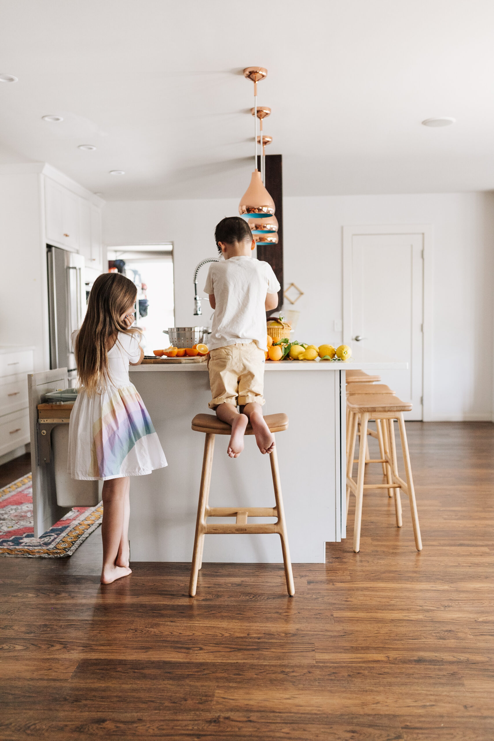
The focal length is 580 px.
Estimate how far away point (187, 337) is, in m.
2.61
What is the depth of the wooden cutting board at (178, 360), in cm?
243.0
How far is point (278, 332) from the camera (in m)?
2.69
